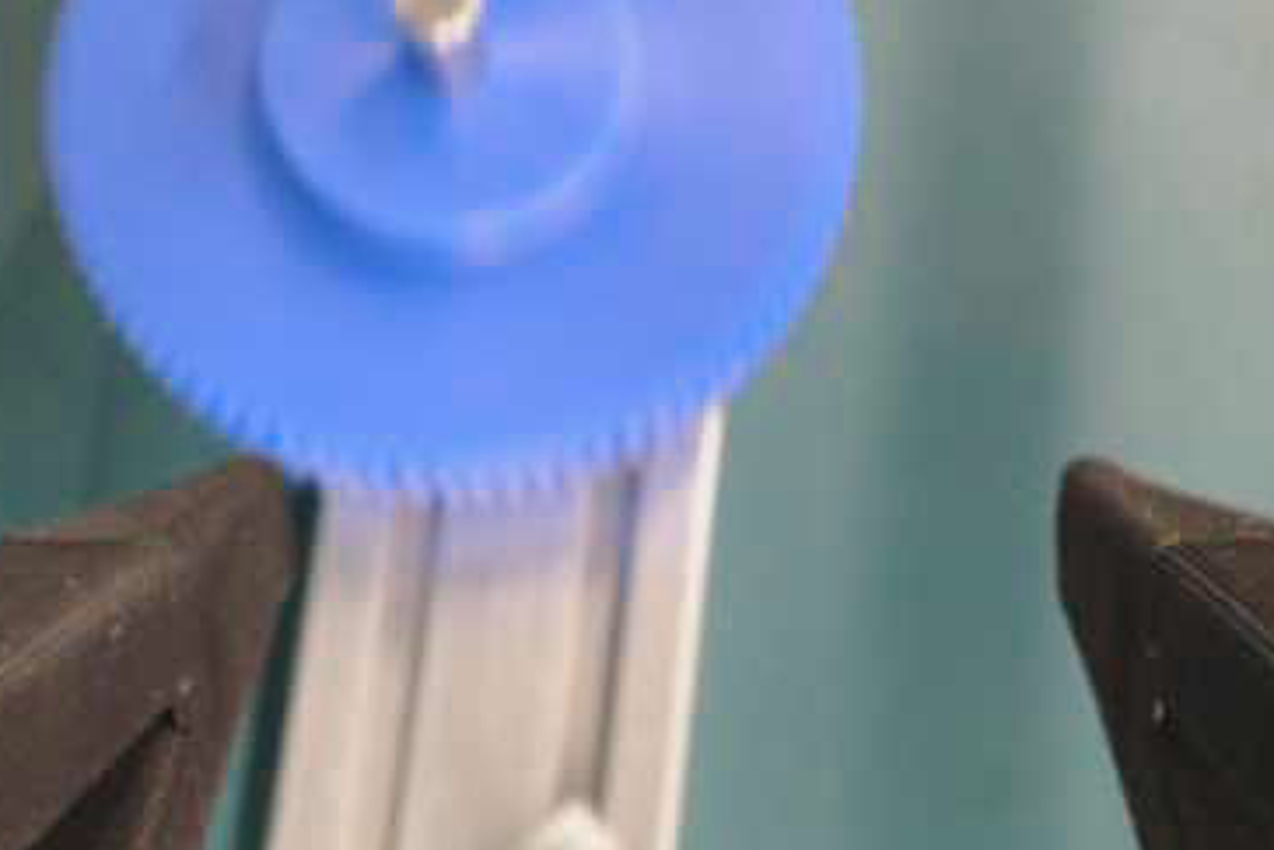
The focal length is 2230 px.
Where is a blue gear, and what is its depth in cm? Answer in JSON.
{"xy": [418, 285], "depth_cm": 31.5}
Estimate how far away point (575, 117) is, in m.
0.312
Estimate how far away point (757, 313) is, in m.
0.319
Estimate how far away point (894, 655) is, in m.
0.341
